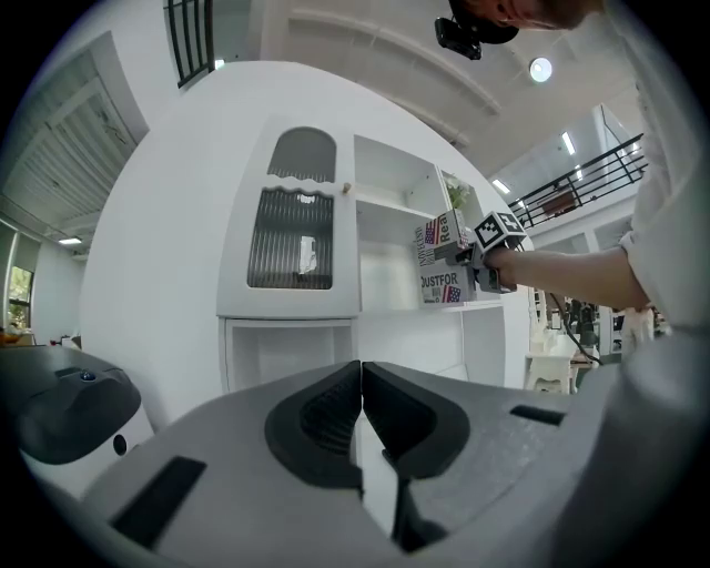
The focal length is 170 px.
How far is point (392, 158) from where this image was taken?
23.55 inches

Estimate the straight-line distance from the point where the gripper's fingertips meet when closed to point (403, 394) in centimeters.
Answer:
4.3

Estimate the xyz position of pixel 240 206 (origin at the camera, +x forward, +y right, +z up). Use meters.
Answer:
(0.315, -0.266, 0.169)

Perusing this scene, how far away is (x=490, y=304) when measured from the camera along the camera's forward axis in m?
0.568

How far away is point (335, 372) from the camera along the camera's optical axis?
0.090 m

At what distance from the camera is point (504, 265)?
10.55 inches

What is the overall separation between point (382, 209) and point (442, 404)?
19.82 inches

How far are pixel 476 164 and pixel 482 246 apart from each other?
5382mm

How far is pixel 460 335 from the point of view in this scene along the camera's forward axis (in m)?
0.787

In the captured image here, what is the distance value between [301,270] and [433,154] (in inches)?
53.98

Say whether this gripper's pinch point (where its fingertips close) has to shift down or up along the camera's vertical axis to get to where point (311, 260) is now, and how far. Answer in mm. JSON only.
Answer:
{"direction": "up", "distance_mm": 100}

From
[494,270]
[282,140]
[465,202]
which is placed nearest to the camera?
[494,270]

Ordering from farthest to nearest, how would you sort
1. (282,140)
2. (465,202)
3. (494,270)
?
(465,202)
(282,140)
(494,270)

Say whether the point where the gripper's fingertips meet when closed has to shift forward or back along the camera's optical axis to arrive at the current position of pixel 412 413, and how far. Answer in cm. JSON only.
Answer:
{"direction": "back", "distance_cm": 4.6}

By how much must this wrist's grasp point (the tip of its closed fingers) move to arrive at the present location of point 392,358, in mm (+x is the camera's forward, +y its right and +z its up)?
(525, 131, -261)

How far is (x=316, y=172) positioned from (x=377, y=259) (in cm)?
40.7

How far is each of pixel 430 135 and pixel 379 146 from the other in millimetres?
1149

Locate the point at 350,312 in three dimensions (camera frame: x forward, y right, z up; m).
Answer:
(0.358, -0.017, -0.067)

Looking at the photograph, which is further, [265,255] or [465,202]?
[465,202]

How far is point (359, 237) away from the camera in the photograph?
0.671 metres

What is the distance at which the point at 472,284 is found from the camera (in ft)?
1.225

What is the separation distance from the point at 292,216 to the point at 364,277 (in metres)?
0.371

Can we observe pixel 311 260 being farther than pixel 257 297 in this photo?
Yes

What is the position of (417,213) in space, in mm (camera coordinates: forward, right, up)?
(505, 195, 221)

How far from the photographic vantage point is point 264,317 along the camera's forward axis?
301 millimetres

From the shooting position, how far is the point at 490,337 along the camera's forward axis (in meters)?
0.636
